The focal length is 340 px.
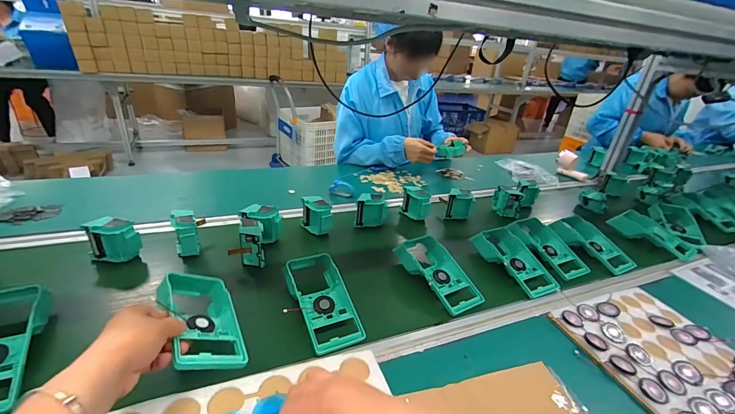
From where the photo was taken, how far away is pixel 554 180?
1.258m

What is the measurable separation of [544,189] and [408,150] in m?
0.513

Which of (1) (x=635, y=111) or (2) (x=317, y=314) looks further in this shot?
(1) (x=635, y=111)

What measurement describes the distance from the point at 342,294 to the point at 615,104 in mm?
1959

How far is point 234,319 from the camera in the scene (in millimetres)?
463

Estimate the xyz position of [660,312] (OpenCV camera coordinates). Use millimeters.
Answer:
(559, 201, 648)

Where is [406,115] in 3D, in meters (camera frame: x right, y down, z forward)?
(0.145, -0.341, 1.283)

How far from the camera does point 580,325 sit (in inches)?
23.14

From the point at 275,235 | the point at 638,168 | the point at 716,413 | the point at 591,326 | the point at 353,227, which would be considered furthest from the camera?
the point at 638,168

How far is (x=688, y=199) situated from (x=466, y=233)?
2.808 ft

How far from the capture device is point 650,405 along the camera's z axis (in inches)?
18.67

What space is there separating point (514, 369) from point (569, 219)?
60.2 centimetres

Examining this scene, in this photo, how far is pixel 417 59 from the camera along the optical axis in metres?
1.148

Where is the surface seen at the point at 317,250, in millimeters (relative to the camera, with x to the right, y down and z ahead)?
(-112, 96, 762)

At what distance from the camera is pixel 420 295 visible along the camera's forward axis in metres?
0.651

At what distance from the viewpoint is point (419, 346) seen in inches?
20.66

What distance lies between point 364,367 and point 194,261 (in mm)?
442

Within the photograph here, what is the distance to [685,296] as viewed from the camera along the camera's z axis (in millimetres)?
801

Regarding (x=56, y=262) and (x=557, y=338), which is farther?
(x=56, y=262)

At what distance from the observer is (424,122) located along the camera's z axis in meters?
1.374

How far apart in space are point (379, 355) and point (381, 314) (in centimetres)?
13.0

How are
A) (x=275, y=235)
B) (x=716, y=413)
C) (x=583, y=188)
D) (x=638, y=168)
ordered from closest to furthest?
(x=716, y=413) → (x=275, y=235) → (x=583, y=188) → (x=638, y=168)

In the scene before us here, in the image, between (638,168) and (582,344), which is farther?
(638,168)
